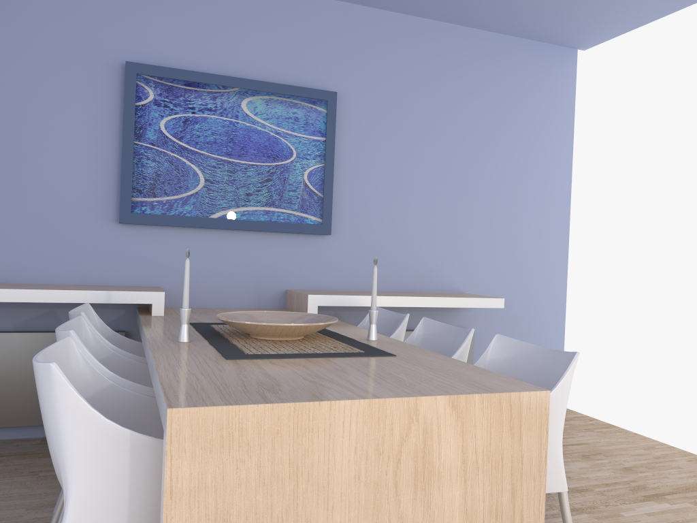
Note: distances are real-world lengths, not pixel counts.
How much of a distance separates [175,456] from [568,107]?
4.13 metres

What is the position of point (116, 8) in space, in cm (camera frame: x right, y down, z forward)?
(-131, -142, 340)

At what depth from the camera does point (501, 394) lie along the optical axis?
62.5 inches

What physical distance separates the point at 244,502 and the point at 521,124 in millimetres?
3712

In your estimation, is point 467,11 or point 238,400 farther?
point 467,11

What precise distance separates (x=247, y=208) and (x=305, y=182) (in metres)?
0.40

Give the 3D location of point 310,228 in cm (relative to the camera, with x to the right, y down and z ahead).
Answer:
(-24, -21, 376)

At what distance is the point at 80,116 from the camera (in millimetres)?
3347

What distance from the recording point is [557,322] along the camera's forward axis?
4537mm

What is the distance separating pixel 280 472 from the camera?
1.38 meters

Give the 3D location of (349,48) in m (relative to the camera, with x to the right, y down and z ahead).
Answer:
(0.01, -1.38, 3.90)

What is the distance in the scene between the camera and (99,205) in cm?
339

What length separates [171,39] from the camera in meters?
3.51

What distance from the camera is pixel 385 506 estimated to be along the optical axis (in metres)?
1.48

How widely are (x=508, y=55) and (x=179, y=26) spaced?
2.29m

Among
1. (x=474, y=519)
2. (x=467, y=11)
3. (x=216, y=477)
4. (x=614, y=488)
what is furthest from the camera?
(x=467, y=11)

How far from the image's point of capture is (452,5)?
3869mm

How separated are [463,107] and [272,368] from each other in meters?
2.97

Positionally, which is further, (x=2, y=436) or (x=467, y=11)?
(x=467, y=11)

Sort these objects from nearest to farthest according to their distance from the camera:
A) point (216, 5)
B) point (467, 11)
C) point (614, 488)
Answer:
point (614, 488) → point (216, 5) → point (467, 11)

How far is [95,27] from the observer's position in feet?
11.0

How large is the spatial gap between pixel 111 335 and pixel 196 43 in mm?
1791

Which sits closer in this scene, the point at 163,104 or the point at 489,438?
the point at 489,438
